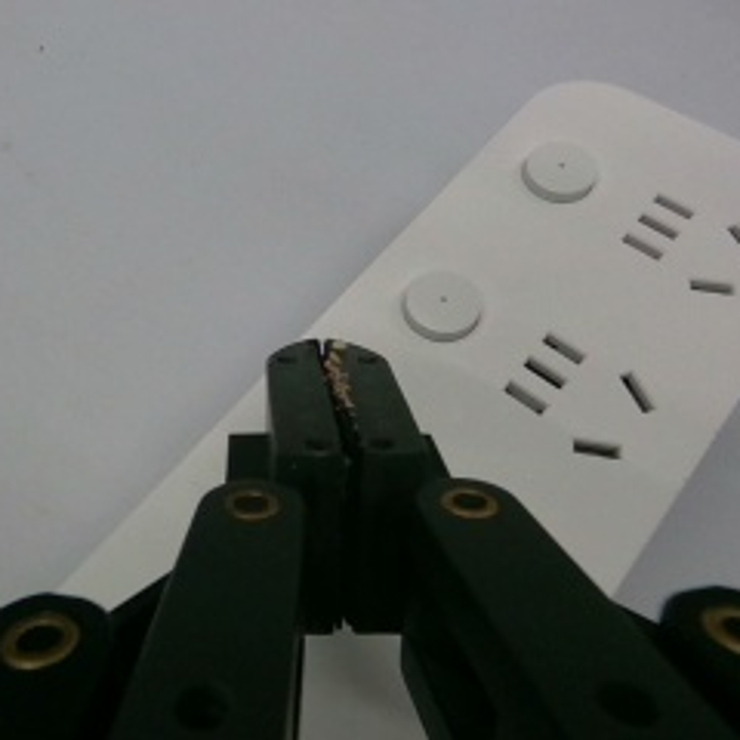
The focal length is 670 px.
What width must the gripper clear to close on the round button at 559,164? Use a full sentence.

A gripper closing on the round button at 559,164 needs an opening of about 14 millimeters.

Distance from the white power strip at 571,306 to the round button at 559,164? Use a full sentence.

The distance of the round button at 559,164 from the white power strip at 571,306 is about 34 millimeters.

